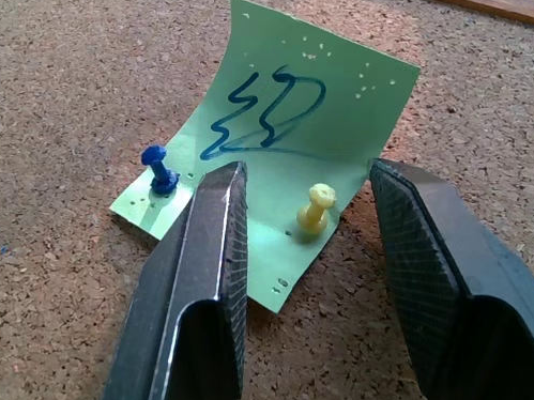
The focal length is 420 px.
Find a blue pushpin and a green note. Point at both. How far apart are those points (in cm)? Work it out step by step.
Blue pushpin: at (164, 183), depth ~ 11.0 cm
Green note: at (304, 103), depth ~ 11.4 cm
Difference in the image plane ~ 4.3 cm
Depth difference = 11.4 - 11.0 = 0.4 cm
Distance = sqrt(difference in the image plane**2 + depth difference**2) = sqrt(4.3**2 + 0.4**2) = 4.3 cm
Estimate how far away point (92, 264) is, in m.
0.102
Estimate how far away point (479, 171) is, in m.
0.108
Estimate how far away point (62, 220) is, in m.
0.109
